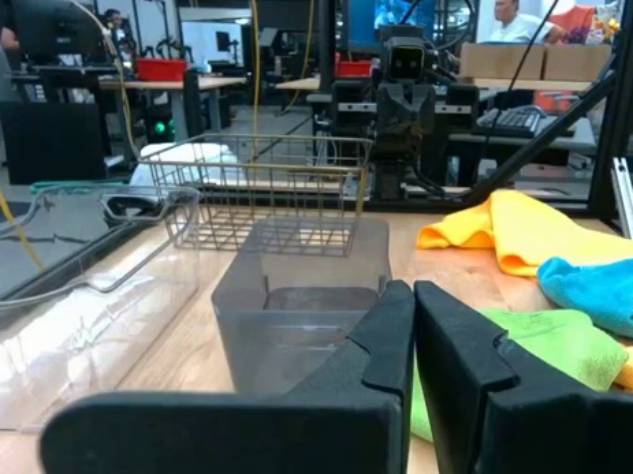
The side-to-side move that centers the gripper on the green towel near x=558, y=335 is 14 centimeters right.
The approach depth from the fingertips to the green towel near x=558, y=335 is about 20 centimeters.
